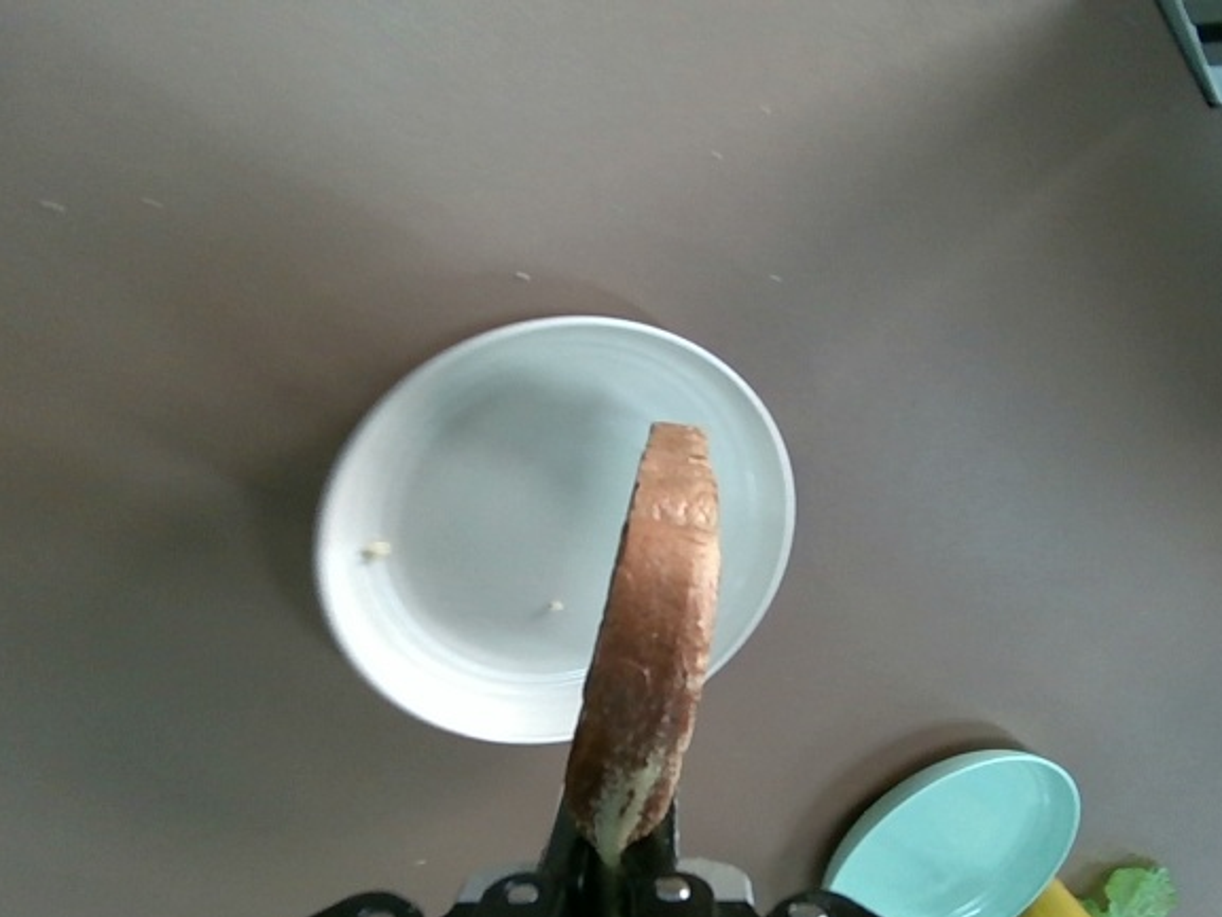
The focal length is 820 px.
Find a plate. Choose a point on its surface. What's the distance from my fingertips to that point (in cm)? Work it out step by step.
Where the fingertips would meet: at (616, 827), depth ~ 16.4 cm
Plate: at (475, 498), depth ~ 32.9 cm
Forward = object depth - fingertip depth = 32.9 - 16.4 = 16.5 cm
Right of the fingertips ~ -6.7 cm
Down from the fingertips ~ -7.0 cm
Straight-line distance = sqrt(forward**2 + right**2 + down**2) = sqrt(16.5**2 + (-6.7)**2 + (-7.0)**2) = 19.1 cm
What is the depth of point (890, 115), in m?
0.326
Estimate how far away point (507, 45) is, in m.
0.274
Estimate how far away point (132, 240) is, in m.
0.265
